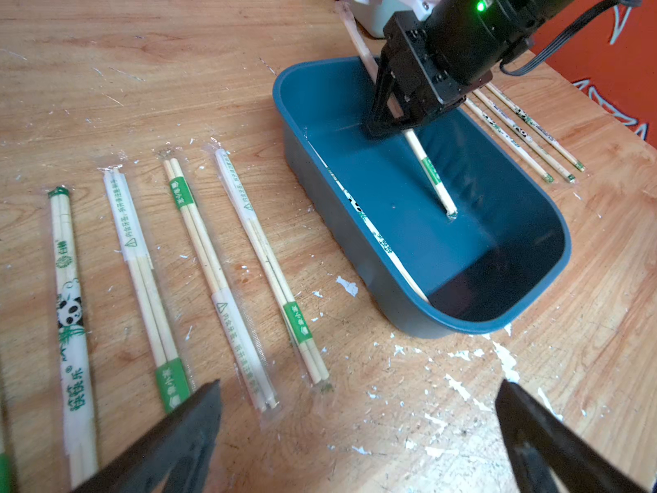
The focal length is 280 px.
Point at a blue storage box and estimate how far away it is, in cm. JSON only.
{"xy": [484, 261], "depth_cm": 25.8}
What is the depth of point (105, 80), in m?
0.26
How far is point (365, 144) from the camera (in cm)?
29.7
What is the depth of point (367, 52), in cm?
26.7
